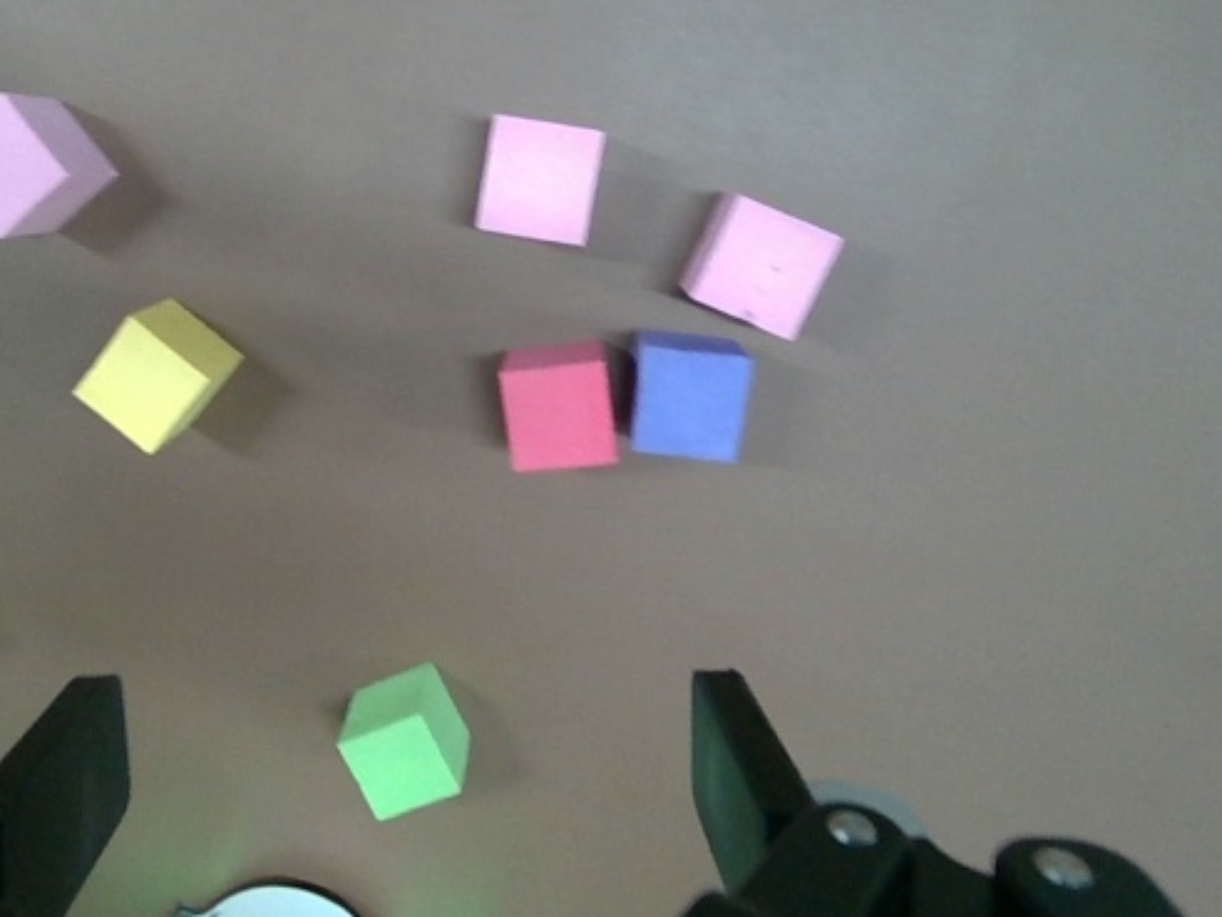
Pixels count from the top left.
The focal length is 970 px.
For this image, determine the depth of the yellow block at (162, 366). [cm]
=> 56.2 cm
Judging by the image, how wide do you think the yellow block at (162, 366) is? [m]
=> 0.065 m
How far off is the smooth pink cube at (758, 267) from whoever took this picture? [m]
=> 0.518 m
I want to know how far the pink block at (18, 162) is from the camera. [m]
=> 0.542 m
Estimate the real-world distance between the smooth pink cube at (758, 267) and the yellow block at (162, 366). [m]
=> 0.343 m
